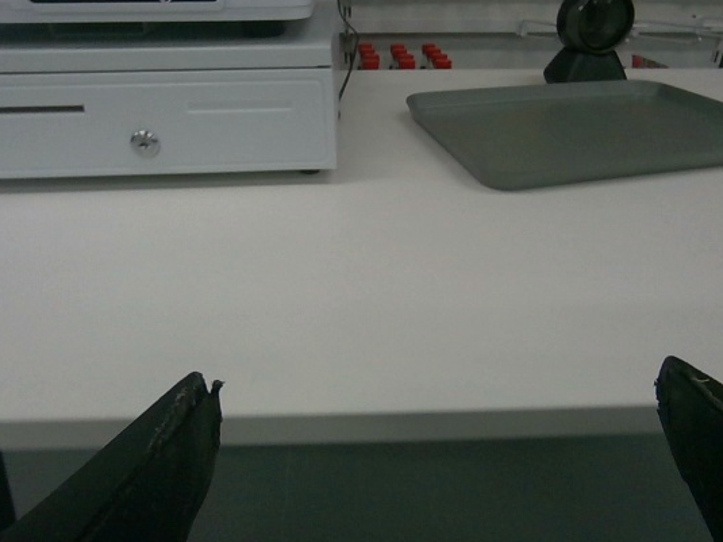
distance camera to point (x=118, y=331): 30.0cm
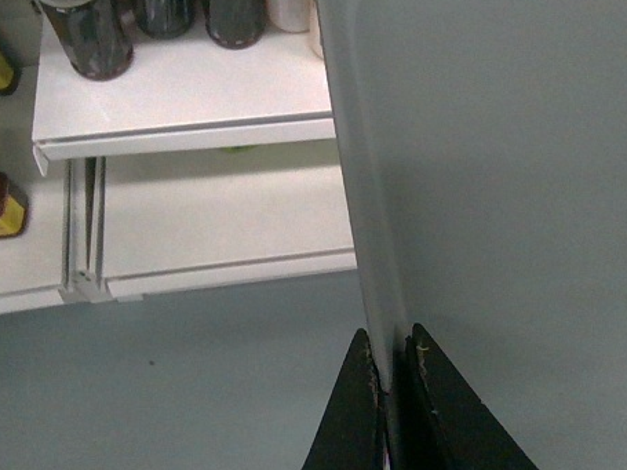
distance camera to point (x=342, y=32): 13.1cm
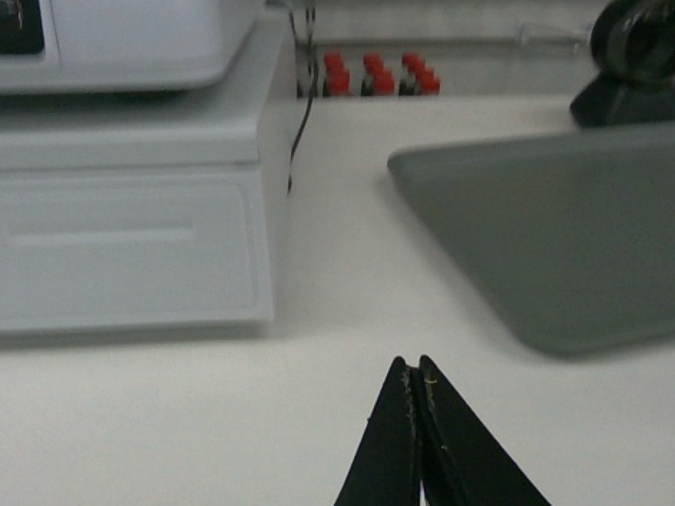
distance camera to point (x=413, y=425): 8.1cm
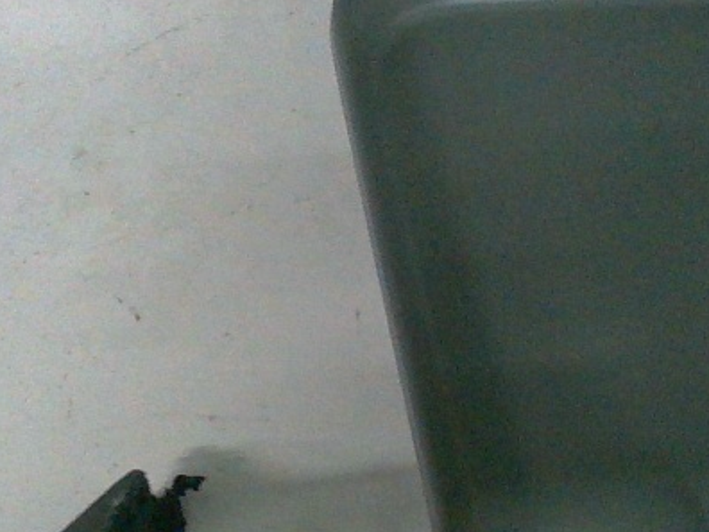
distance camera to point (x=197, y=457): 10.6cm
